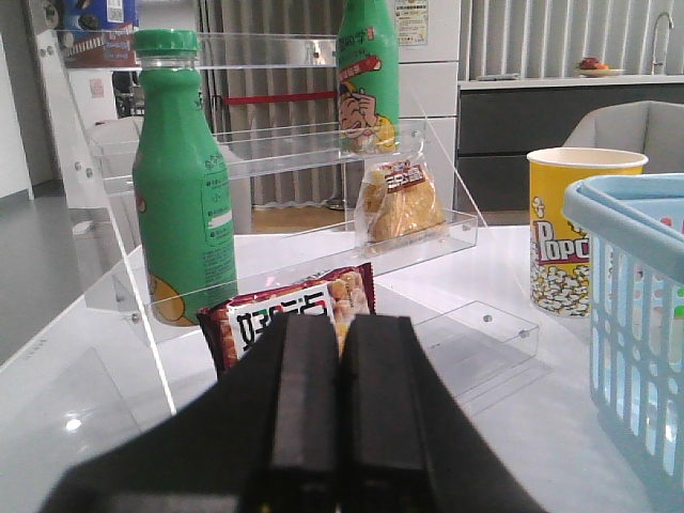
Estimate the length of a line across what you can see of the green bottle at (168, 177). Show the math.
Real size ≈ 6.3 cm
Edge pixels: (133, 182), (226, 169)
Apparent size = √((226 − 133)² + (182 − 169)²) = 94 px
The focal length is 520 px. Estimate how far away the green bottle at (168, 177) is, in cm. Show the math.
Distance from the camera = focal length × real size / apparent size = 520 × 6.3 / 94 = 34.9 cm
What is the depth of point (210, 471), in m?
0.064
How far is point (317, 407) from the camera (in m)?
0.083
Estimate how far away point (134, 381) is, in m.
0.502
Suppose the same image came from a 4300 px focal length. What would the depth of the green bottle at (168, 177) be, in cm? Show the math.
Distance from the camera = focal length × real size / apparent size = 4300 × 6.3 / 94 = 288.2 cm
